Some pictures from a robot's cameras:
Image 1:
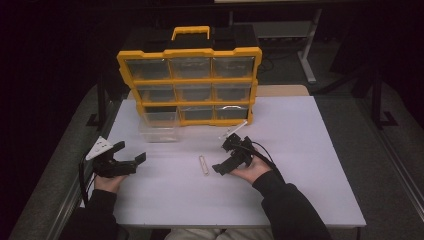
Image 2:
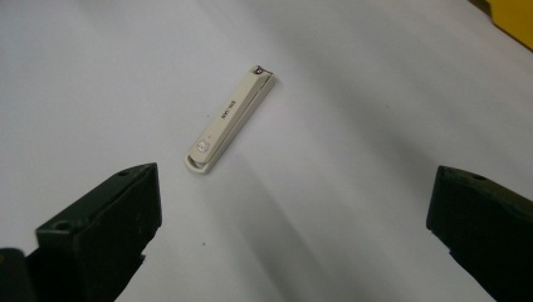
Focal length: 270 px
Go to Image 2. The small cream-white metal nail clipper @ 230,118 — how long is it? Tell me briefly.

71 mm end to end.

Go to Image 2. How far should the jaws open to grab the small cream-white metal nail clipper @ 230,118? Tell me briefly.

Approximately 14 mm.

